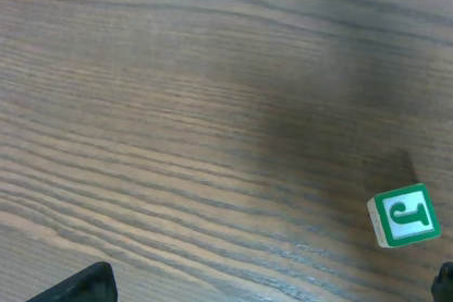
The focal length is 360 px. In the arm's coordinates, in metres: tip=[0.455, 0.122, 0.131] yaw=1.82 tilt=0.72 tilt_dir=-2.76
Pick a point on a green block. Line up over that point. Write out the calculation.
Green block: at (401, 207)
Spot straight below the gripper: (294, 265)
Gap right in the picture ≈ 0.062 m
Gap up in the picture ≈ 0.033 m
Picture right, in the arm's axes = (cos(yaw), sin(yaw)) = (cos(1.82), sin(1.82)) = (-0.247, 0.969)
Picture up, in the arm's axes = (-sin(yaw), cos(yaw)) = (-0.969, -0.247)
Move = gap right × picture right + gap up × picture up = 0.062 × (-0.247, 0.969) + 0.033 × (-0.969, -0.247) = (-0.047, 0.052) m
Goal = tip + move = (0.455, 0.122) + (-0.047, 0.052) = (0.408, 0.174) m
Length of the move = √((-0.047)² + 0.052²) = 0.070 m
Lined up to begin with (within 0.02 m)? 0.070 ≥ 0.02, so no
